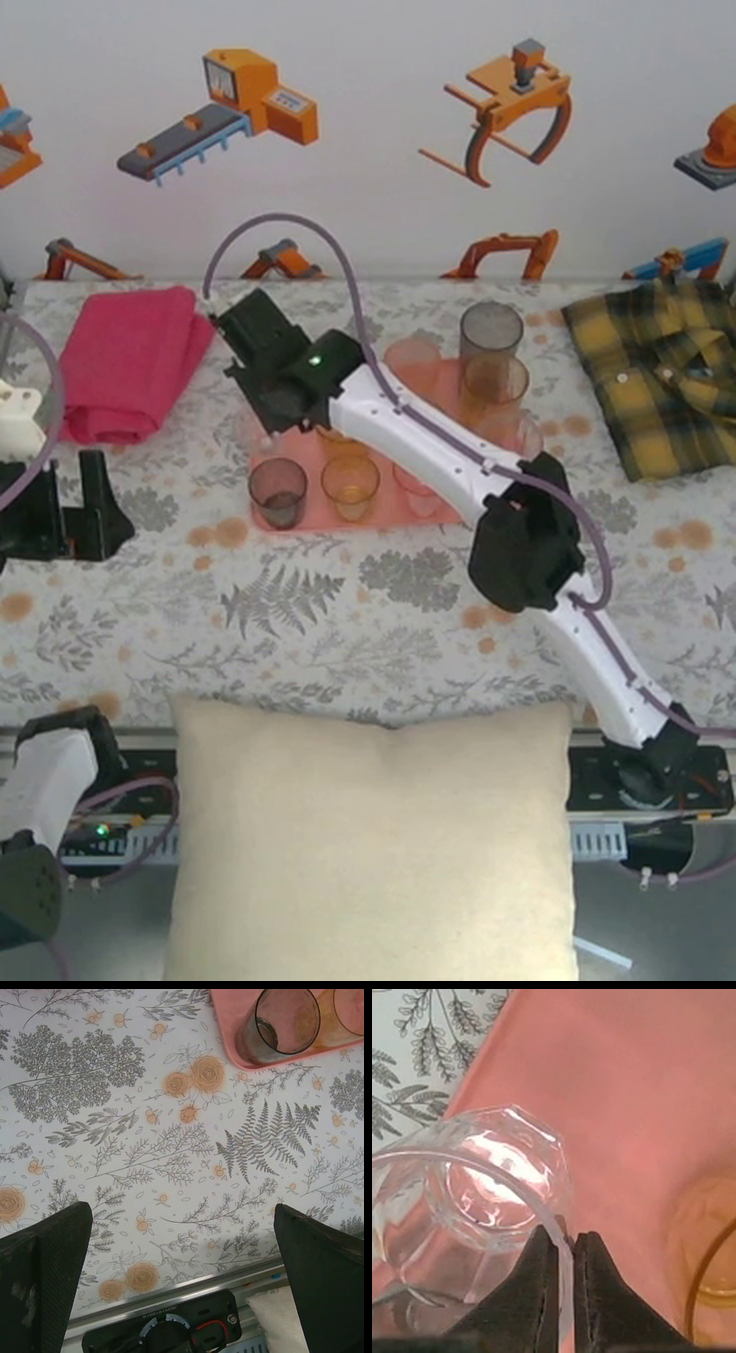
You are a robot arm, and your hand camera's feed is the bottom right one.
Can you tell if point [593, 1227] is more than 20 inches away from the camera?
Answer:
No
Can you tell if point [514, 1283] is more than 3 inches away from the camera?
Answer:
Yes
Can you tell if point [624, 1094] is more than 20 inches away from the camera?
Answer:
No
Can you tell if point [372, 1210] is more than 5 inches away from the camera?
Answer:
Yes
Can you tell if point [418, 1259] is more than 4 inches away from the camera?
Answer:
Yes
